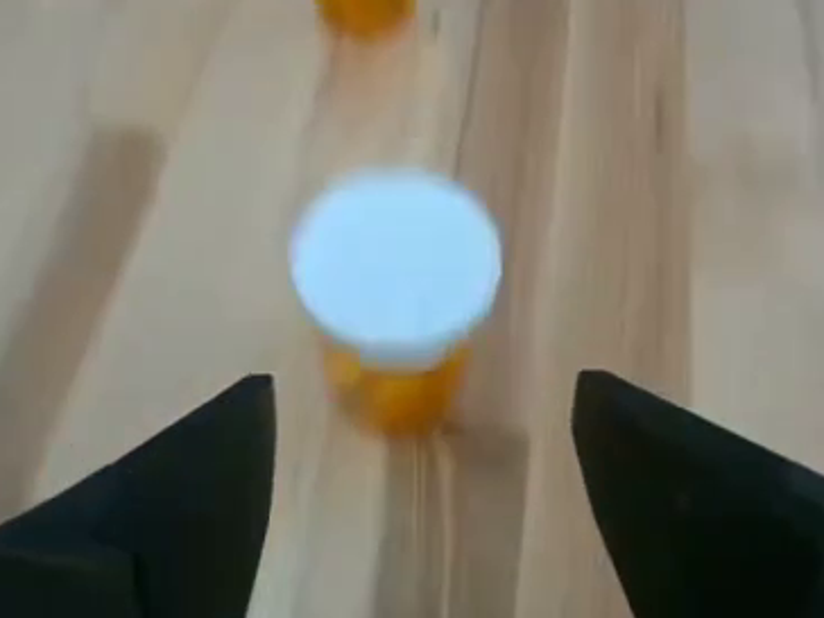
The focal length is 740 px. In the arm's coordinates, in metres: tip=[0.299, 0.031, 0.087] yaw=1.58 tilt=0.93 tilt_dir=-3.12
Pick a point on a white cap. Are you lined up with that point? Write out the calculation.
White cap: at (397, 241)
Where the gripper would land if lowered vertically: (412, 556)
Offset right in the image: about -0.004 m
Offset up in the image: about 0.048 m
Image right, in the arm's axes = (cos(yaw), sin(yaw)) = (cos(1.58), sin(1.58)) = (-0.009, 1.000)
Image up, in the arm's axes = (-sin(yaw), cos(yaw)) = (-1.000, -0.009)
Move = offset right * image right + offset up * image up = -0.004 * (-0.009, 1.000) + 0.048 * (-1.000, -0.009) = (-0.048, -0.004) m
New position = tip + move = (0.299, 0.031) + (-0.048, -0.004) = (0.251, 0.027) m
Length of the move = sqrt((-0.048)^2 + (-0.004)^2) = 0.048 m
Lined up (within 0.02 m)? 0.048 >= 0.02, so no
